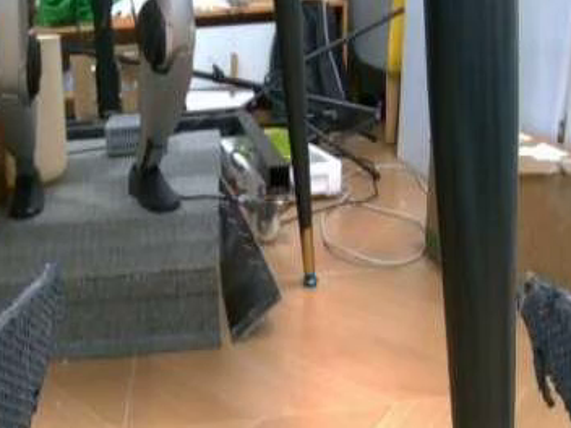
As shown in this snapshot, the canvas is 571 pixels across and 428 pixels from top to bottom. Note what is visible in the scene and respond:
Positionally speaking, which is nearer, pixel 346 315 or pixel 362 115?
pixel 346 315

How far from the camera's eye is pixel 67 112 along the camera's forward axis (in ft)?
7.003

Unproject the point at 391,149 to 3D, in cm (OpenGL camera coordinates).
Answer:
(38.8, 17.3, -199.6)

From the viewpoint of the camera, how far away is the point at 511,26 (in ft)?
0.994

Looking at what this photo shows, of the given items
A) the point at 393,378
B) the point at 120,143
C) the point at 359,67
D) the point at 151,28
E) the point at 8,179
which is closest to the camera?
the point at 393,378

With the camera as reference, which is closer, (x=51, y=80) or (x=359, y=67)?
(x=51, y=80)

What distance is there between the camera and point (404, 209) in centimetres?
146.4

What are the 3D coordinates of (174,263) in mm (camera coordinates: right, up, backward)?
(-195, -65, -899)

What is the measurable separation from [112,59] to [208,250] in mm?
1092

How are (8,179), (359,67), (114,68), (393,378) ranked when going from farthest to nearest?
(359,67) → (114,68) → (8,179) → (393,378)

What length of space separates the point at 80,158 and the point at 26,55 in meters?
0.581

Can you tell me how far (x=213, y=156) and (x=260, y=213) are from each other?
1.003ft

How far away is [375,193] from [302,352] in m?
0.769

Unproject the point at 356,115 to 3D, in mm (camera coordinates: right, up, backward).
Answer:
(256, 267, -1992)

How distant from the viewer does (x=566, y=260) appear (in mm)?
982

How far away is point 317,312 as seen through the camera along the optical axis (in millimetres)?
1005

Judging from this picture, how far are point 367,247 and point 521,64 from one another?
1.456 feet

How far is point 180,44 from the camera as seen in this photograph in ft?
3.204

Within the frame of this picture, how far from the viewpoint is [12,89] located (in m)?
0.961

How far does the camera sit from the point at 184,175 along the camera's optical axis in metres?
1.346

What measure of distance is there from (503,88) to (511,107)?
0.037 feet

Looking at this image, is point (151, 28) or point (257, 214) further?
point (257, 214)

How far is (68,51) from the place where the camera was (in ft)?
7.052
